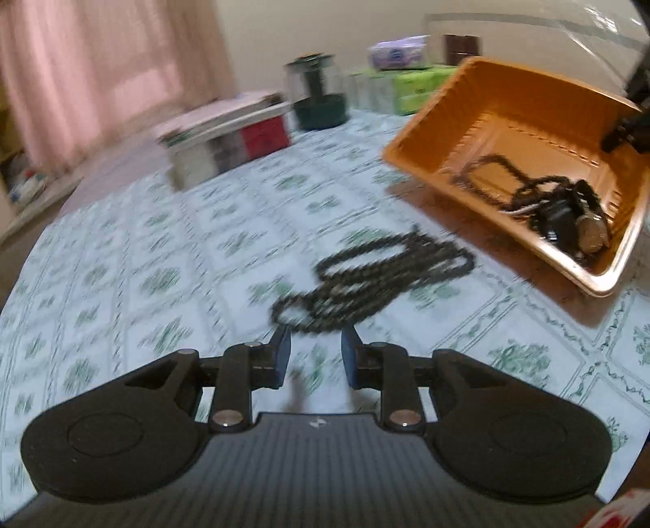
Q1. What's the distance to the spot at pixel (454,170) from the camera position?
[a] 0.456 m [b] 0.213 m [c] 0.312 m
A1. c

Q2. I'd like the distance from the camera to the spot at pixel (176,64).
[a] 1.487 m [b] 0.289 m [c] 0.499 m [d] 0.862 m
A2. a

Q3. Measure the spot at pixel (165,78) to the spot at pixel (384,81), straight line.
[a] 3.457 m [b] 1.694 m
A3. b

